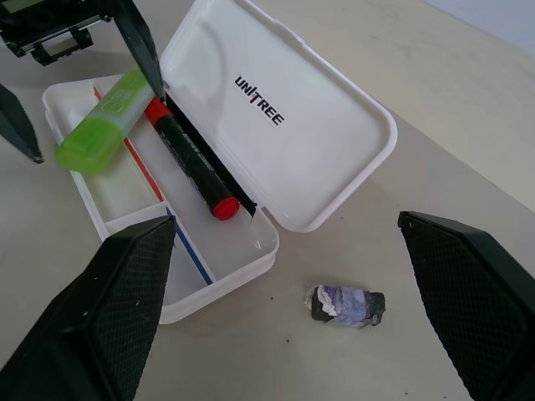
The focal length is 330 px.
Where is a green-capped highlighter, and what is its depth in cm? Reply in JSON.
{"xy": [88, 149], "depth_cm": 18.9}
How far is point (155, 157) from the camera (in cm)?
23.3
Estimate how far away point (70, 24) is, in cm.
18.6
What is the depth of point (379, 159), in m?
0.16
